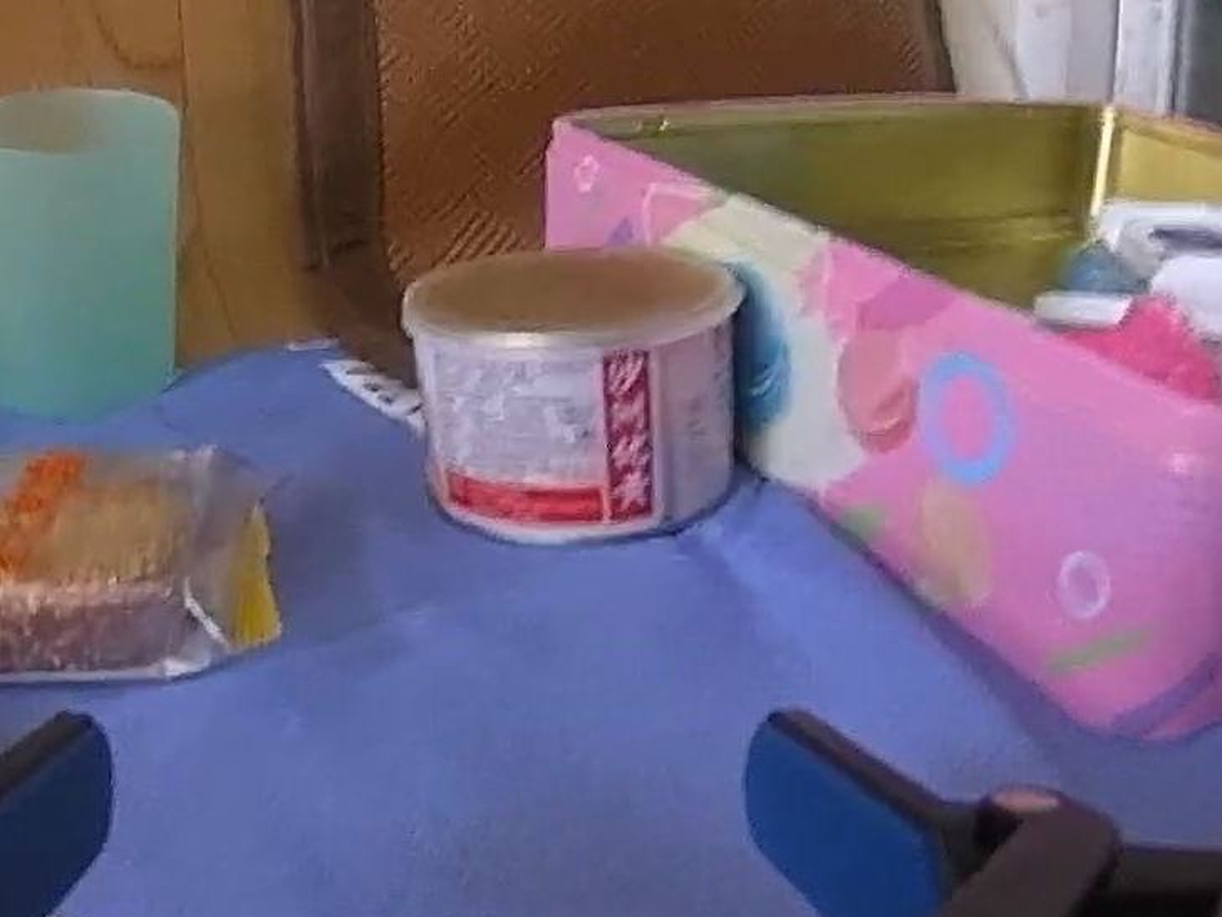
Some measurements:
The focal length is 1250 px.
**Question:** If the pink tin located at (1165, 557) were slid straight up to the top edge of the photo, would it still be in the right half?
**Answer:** yes

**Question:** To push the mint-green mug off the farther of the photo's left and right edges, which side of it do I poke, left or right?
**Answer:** left

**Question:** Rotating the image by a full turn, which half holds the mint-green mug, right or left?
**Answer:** left

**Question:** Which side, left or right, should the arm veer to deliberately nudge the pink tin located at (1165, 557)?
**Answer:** right

